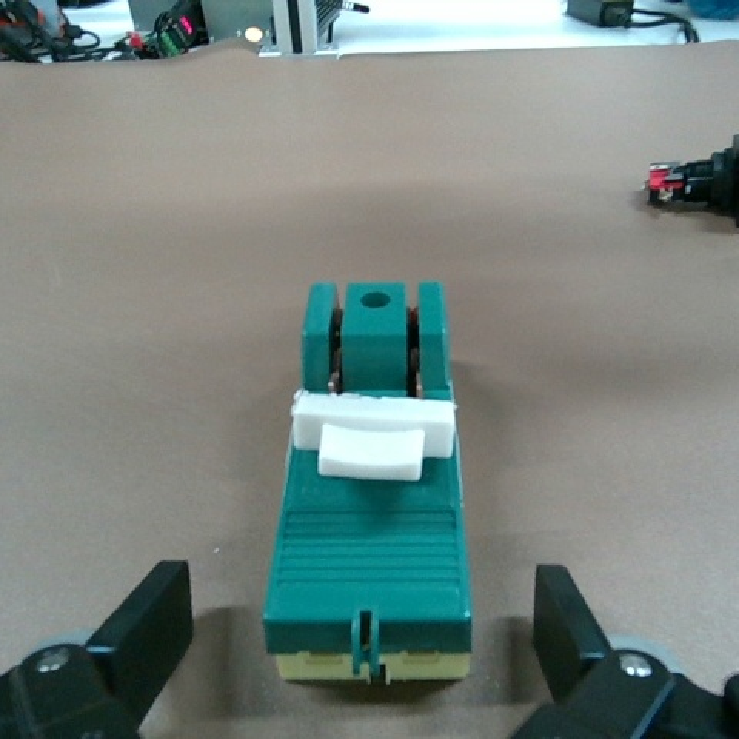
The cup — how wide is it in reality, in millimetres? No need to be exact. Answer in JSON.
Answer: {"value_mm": null}
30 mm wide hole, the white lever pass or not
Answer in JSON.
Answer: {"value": true}
